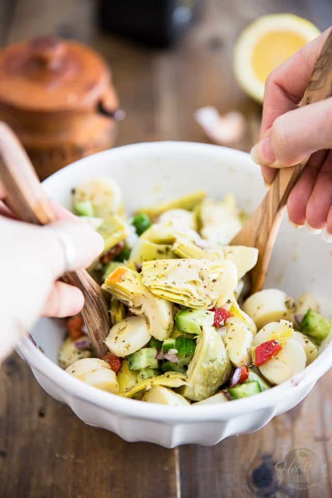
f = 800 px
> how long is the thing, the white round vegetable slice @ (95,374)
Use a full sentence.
A ruler laid along the white round vegetable slice @ (95,374) would read about 29 millimetres.
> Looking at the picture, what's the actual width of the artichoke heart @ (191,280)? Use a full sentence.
The artichoke heart @ (191,280) is approximately 28 millimetres in width.
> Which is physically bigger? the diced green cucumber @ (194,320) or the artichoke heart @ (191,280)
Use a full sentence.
In actual size, the bigger of the artichoke heart @ (191,280) and the diced green cucumber @ (194,320) is the artichoke heart.
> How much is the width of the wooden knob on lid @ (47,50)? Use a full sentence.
The width across the wooden knob on lid @ (47,50) works out to 26 millimetres.
